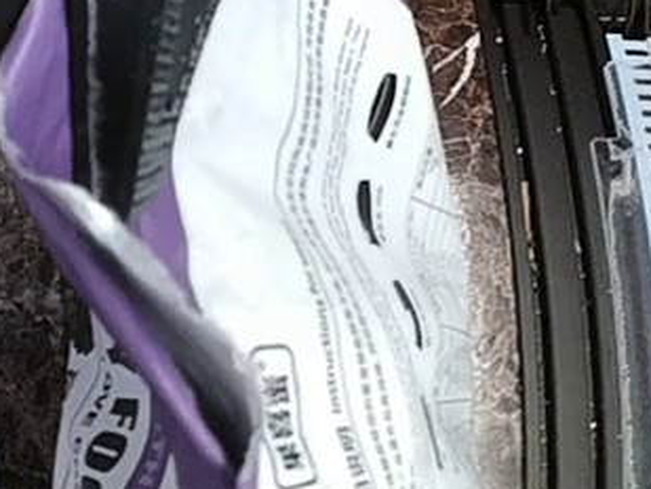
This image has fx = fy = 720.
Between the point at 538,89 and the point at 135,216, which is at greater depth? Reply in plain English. The point at 538,89 is deeper.
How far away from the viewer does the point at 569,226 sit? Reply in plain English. Depth: 39.7 cm.
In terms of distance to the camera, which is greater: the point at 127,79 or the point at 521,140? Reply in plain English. Looks like the point at 521,140.
